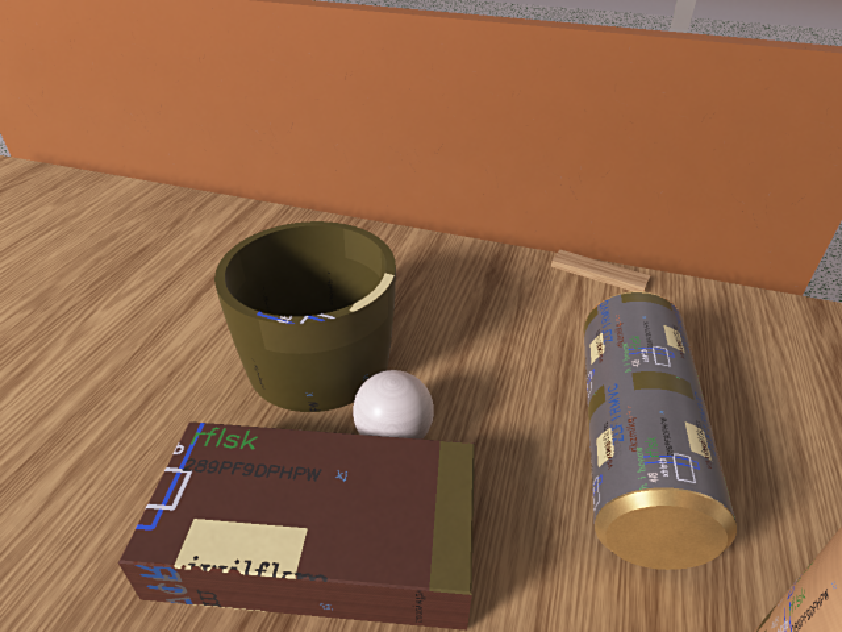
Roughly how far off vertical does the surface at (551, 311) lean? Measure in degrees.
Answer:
90°.
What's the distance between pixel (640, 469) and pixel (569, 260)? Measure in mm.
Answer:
219 millimetres.
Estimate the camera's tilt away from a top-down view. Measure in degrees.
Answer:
51°.
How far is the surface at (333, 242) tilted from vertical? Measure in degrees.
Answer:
2°.
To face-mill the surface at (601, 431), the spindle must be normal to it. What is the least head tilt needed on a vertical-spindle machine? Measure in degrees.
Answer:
67°.
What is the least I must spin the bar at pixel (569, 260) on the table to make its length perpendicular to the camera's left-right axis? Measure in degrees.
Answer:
61°.
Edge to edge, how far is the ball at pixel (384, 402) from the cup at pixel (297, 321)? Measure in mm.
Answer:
10 millimetres.
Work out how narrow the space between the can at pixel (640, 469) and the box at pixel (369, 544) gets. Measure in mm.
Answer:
50 millimetres.
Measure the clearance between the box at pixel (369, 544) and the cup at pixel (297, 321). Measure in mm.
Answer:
33 millimetres.
